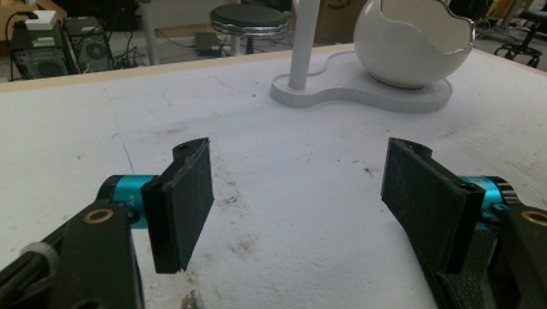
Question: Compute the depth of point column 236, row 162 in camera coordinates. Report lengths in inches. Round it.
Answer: 9 in, roughly.

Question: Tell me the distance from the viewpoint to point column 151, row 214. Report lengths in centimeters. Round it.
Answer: 7 cm or so.

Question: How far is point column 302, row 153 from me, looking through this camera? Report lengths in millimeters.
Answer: Roughly 249 mm.

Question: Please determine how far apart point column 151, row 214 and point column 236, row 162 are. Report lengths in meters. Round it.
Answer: Close to 0.16 m.

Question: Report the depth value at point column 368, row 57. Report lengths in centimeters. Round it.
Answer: Roughly 33 cm from the viewpoint.

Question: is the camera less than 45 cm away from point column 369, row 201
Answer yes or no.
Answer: yes

